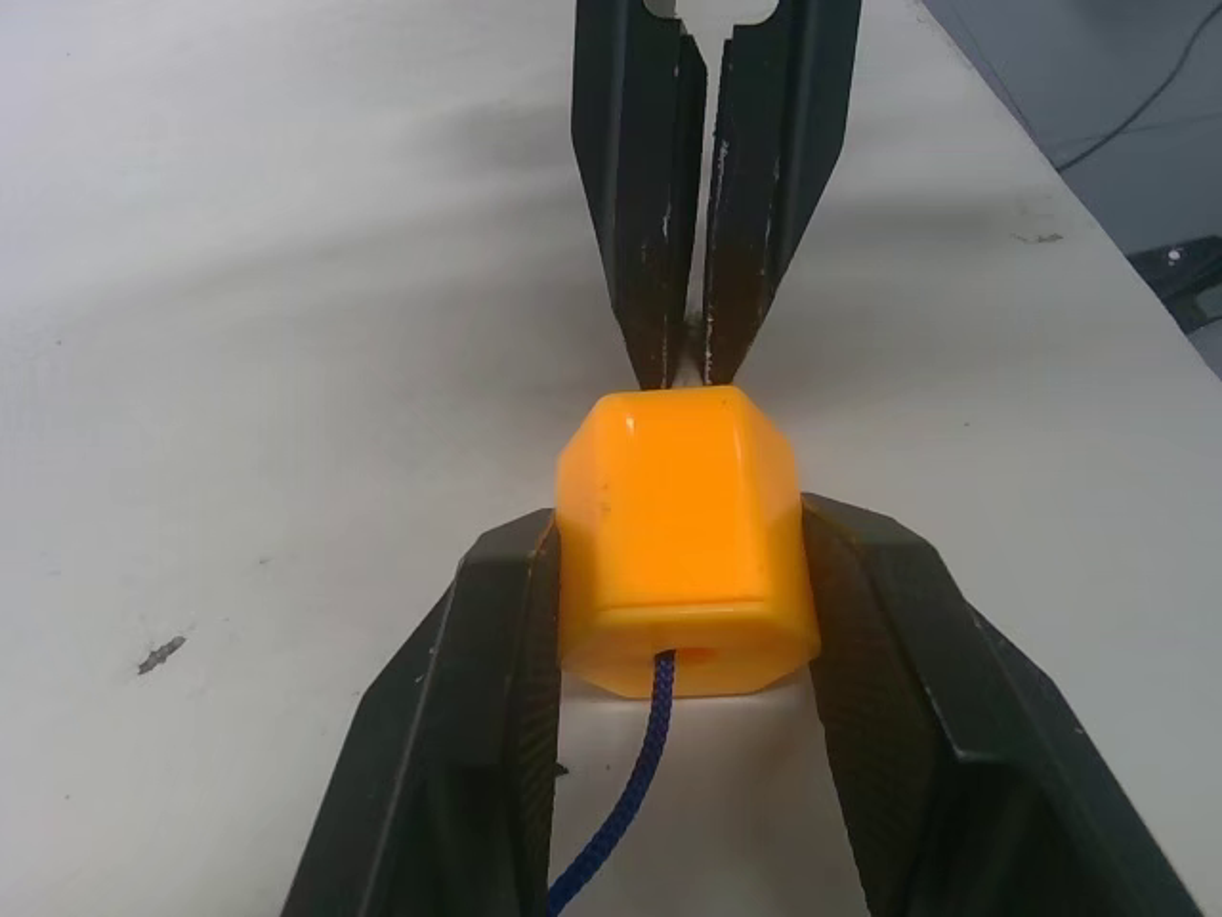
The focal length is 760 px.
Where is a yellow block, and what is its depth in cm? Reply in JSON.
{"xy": [680, 539], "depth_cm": 8.2}
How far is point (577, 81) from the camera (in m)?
0.098
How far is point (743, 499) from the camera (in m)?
0.084
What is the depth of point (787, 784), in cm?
8.9
